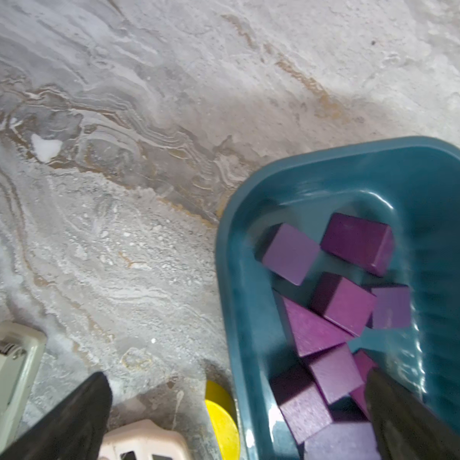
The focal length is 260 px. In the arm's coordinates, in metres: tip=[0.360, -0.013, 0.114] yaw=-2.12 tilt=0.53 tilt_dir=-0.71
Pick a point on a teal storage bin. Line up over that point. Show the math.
Teal storage bin: pixel (408, 183)
Going straight down, the gripper lands at: (230, 344)
Gap right in the picture ≈ 0.128 m
Gap up in the picture ≈ 0.089 m
Picture right, in the arm's axes = (cos(yaw), sin(yaw)) = (cos(-2.12), sin(-2.12)) = (-0.522, -0.853)
Picture up, in the arm's axes = (-sin(yaw), cos(yaw)) = (0.853, -0.522)
Move = gap right · picture right + gap up · picture up = 0.128 · (-0.522, -0.853) + 0.089 · (0.853, -0.522) = (0.009, -0.156) m
New position = tip + move = (0.360, -0.013) + (0.009, -0.156) = (0.369, -0.169) m
Distance to move = √(0.009² + (-0.156)²) = 0.156 m
Lined up before the move (within 0.02 m)? 0.156 ≥ 0.02, so no
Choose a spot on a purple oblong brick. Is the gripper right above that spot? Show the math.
Purple oblong brick: pixel (360, 240)
Going straight down, the gripper lands at: (230, 344)
Gap right in the picture ≈ 0.096 m
Gap up in the picture ≈ 0.052 m
Picture right, in the arm's axes = (cos(yaw), sin(yaw)) = (cos(-2.12), sin(-2.12)) = (-0.522, -0.853)
Picture up, in the arm's axes = (-sin(yaw), cos(yaw)) = (0.853, -0.522)
Move = gap right · picture right + gap up · picture up = 0.096 · (-0.522, -0.853) + 0.052 · (0.853, -0.522) = (-0.006, -0.109) m
New position = tip + move = (0.360, -0.013) + (-0.006, -0.109) = (0.354, -0.122) m
Distance to move = √((-0.006)² + (-0.109)²) = 0.109 m
Lined up (within 0.02 m)? 0.109 ≥ 0.02, so no
